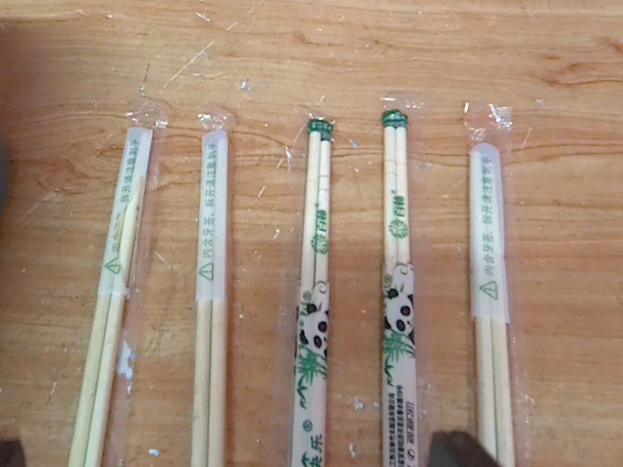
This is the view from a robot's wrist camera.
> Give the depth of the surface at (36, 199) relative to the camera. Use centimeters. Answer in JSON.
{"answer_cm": 25}
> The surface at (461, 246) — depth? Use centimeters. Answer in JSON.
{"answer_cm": 26}
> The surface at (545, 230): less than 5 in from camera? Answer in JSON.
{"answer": false}
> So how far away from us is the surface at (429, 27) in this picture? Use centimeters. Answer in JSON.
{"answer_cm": 31}
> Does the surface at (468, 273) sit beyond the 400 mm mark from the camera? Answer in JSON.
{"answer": false}
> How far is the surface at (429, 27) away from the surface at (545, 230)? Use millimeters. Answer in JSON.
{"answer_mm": 113}
